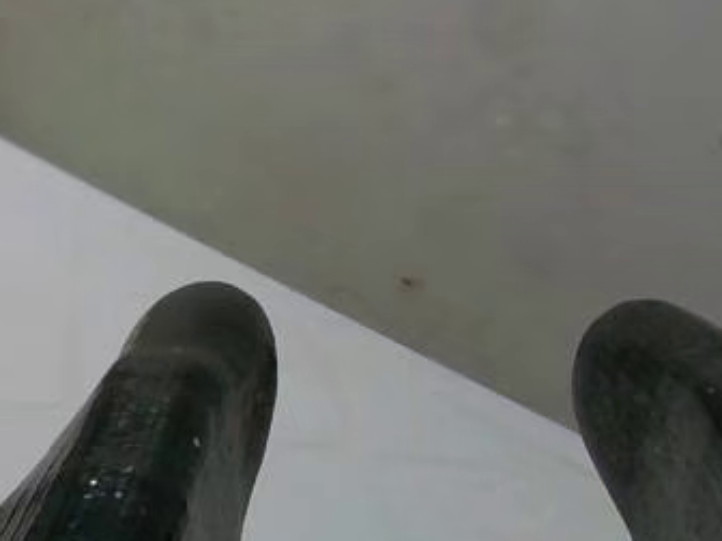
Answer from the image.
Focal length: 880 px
<question>If you measured straight from pixel (486, 423) to pixel (312, 93) with a ruler, what would you get?</question>
<answer>Approx. 44.1cm.</answer>
<question>If you measured straight from pixel (198, 490) to pixel (97, 155) with a ruler, what would you get?</question>
<answer>Approx. 84.6cm.</answer>
<question>If you measured straight from pixel (261, 31) to pixel (54, 26) with a ruler, what would you get?</question>
<answer>Approx. 23.4cm.</answer>
<question>Pixel (261, 31) or pixel (486, 423): which one is nearer the camera?</question>
<answer>Pixel (486, 423).</answer>
<question>Work out which of pixel (54, 26) and pixel (198, 490) is closer to the camera.</question>
<answer>Pixel (198, 490).</answer>
<question>How far from the camera would you say pixel (306, 189) is?</question>
<answer>Approx. 78.7cm.</answer>
<question>Determine whether pixel (312, 93) is located at a distance greater than 200cm from the camera.</question>
<answer>No.</answer>
